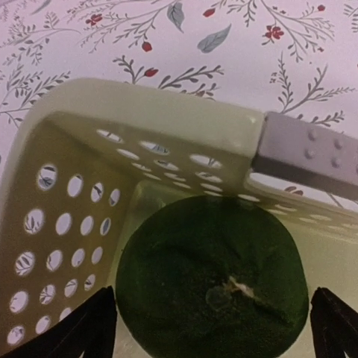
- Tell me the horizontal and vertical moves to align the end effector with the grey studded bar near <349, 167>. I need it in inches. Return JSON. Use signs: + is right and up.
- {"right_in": 1.1, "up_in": 2.6}
